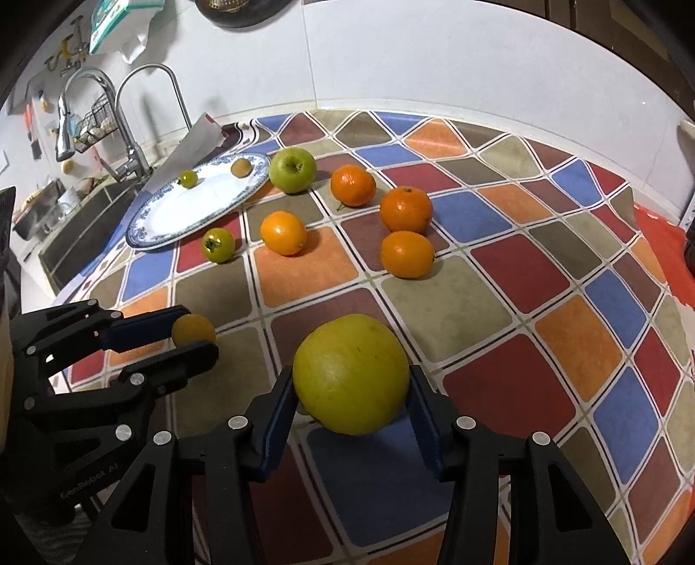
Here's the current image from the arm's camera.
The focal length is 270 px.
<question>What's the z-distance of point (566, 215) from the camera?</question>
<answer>Approximately 8.7 inches.</answer>
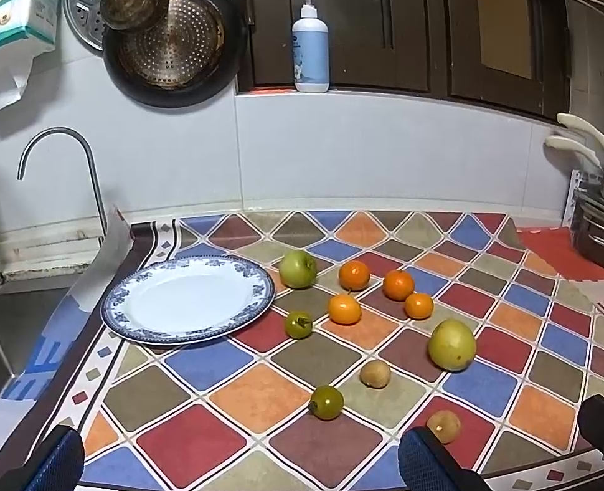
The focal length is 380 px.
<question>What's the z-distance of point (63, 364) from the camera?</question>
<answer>Approximately 14.0 inches.</answer>
